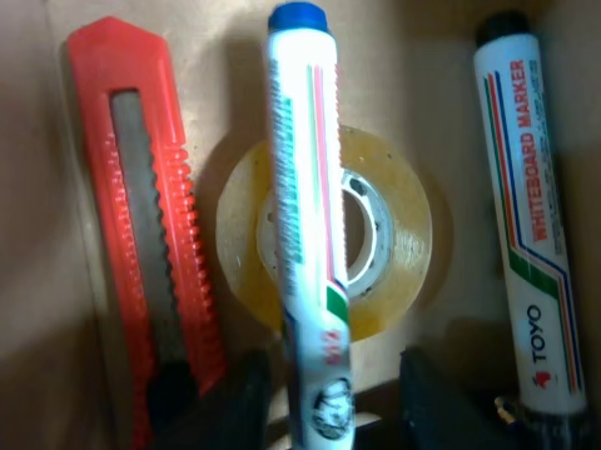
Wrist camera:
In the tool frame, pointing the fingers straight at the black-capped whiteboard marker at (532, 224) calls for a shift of 5 centimeters right and 3 centimeters up.
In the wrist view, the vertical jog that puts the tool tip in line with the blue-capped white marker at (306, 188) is 4 centimeters up.
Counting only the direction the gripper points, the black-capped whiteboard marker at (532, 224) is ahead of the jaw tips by 2 centimeters.
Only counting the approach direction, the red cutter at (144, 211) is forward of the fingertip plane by 3 centimeters.
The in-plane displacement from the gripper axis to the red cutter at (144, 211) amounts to 5 centimeters left and 3 centimeters up.
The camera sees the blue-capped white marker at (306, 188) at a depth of 8 centimeters.
